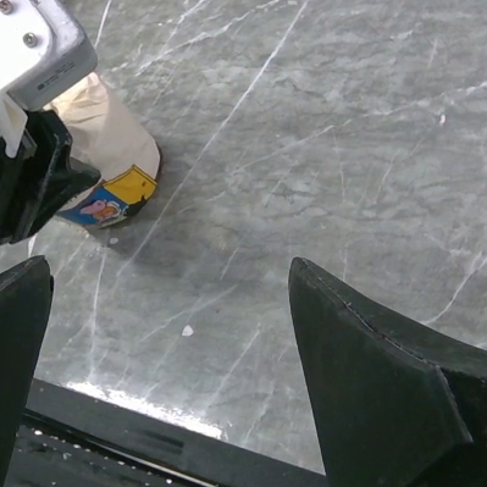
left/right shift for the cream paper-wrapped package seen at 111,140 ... 4.9 cm to the left
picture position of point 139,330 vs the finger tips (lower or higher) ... lower
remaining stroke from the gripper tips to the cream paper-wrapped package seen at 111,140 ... 17.9 cm
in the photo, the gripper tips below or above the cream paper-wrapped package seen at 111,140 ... below
